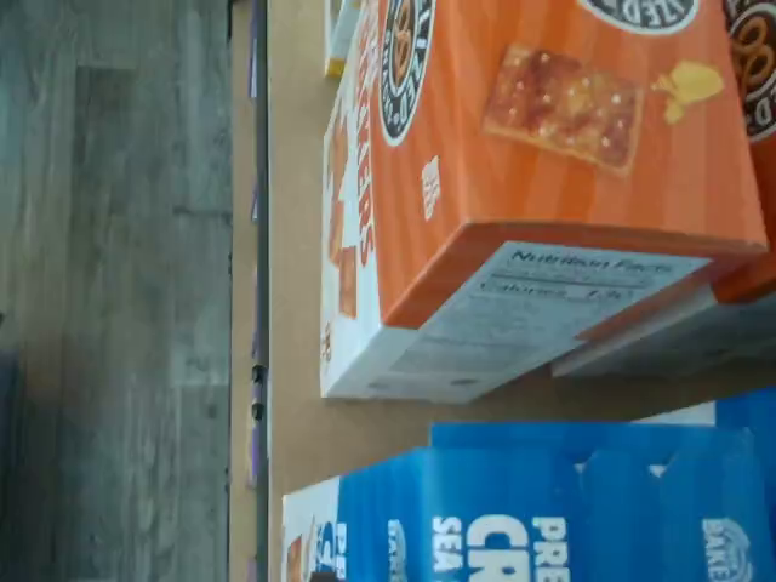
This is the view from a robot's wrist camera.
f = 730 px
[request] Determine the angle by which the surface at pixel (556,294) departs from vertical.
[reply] 0°.
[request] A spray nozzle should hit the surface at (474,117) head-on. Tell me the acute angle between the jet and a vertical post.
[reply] 14°.
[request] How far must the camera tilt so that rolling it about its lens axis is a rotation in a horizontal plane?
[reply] 21°.
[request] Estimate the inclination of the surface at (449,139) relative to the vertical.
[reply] 9°.
